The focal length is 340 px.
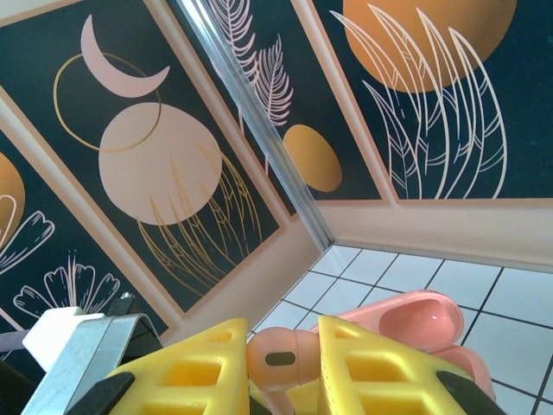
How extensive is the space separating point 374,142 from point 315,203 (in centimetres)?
29.4

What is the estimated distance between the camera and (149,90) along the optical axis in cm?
69.4

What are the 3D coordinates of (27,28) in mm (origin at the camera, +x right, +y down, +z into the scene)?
(-426, -313, 578)

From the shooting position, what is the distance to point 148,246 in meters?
0.70

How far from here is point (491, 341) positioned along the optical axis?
18.27 inches

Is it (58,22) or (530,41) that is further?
(58,22)

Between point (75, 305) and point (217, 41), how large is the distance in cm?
61.0

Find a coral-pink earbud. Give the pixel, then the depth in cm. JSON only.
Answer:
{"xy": [289, 353], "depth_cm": 8.0}

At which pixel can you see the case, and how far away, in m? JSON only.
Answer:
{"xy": [415, 322], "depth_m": 0.126}

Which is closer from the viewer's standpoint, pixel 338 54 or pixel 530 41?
pixel 530 41

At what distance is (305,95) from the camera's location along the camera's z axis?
68.7cm

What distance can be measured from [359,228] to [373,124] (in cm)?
29.7

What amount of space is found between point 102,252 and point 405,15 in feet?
2.11

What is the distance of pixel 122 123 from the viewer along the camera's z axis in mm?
667

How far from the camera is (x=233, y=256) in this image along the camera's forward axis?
80.6 cm

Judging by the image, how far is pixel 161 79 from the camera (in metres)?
0.70

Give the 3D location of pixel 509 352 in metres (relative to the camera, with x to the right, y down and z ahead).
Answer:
(0.304, 0.184, 0.441)

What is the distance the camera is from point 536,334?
44.3 cm
